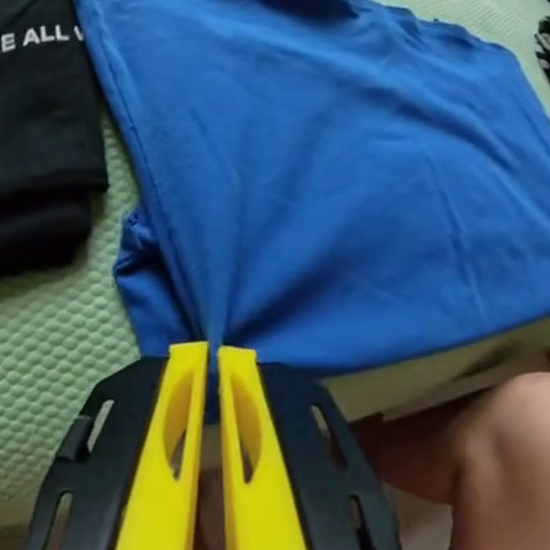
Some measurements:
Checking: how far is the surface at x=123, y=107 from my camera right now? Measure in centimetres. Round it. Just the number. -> 22
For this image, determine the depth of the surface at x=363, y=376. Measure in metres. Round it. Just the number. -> 0.25
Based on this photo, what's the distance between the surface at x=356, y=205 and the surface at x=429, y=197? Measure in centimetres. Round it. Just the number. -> 8
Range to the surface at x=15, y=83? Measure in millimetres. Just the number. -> 183
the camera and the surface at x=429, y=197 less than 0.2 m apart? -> no
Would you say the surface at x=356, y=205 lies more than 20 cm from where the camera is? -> yes
